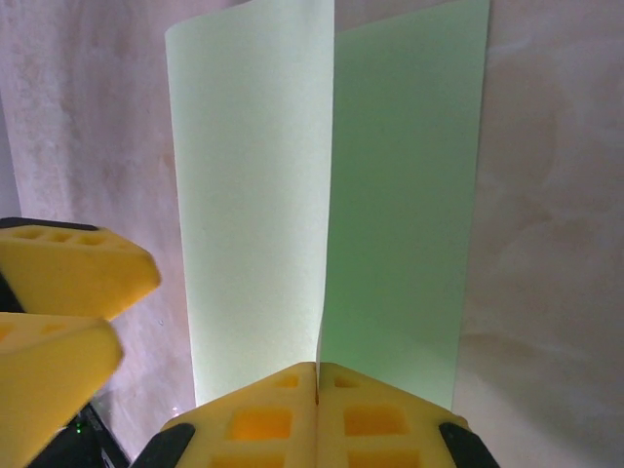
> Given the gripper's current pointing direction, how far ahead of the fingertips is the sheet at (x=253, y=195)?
Around 6.5 centimeters forward.
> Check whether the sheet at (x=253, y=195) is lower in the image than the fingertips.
No.
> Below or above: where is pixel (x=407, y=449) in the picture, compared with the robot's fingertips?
Pixel (x=407, y=449) appears below the robot's fingertips in the picture.
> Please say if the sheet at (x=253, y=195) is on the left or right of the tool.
My answer: left.
